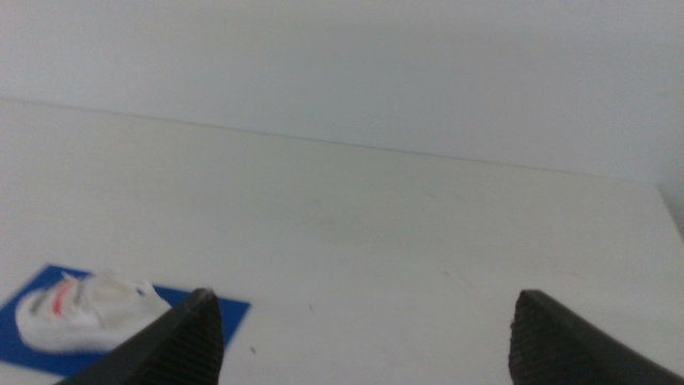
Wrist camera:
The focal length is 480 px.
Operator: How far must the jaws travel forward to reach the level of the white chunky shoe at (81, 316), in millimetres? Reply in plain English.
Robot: Along the tool axis, the white chunky shoe at (81, 316) sits beyond the tool tip by 191 millimetres.
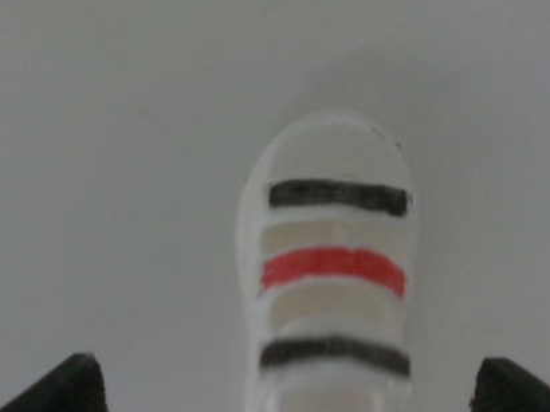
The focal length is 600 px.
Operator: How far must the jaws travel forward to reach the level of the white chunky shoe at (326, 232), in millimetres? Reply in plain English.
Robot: Along the tool axis, the white chunky shoe at (326, 232) sits beyond the tool tip by 56 millimetres.
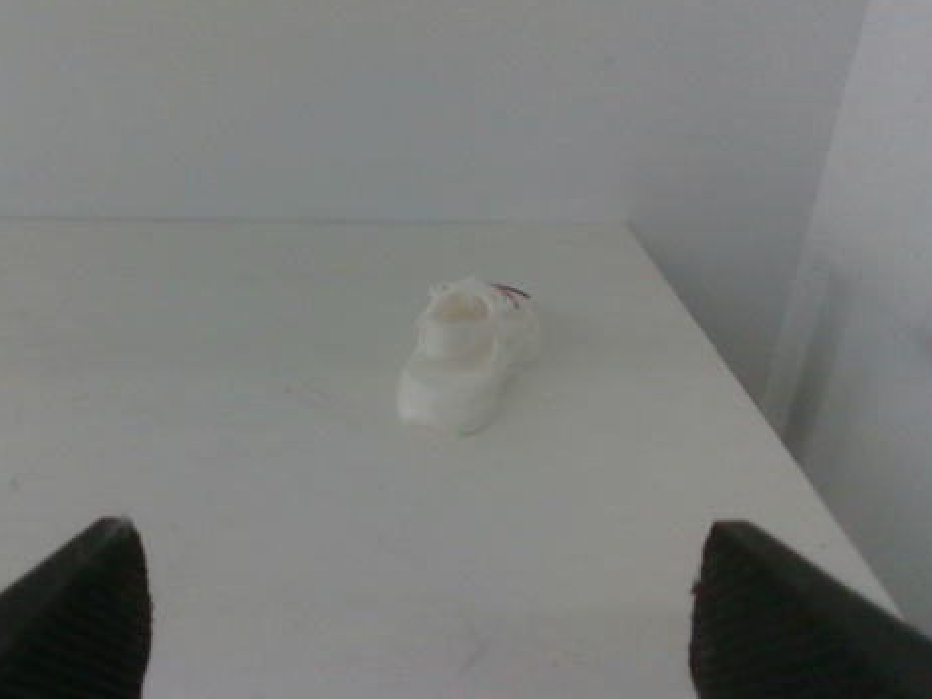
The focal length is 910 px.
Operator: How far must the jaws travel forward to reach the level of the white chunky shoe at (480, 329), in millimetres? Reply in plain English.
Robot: Along the tool axis, the white chunky shoe at (480, 329) sits beyond the tool tip by 298 millimetres.
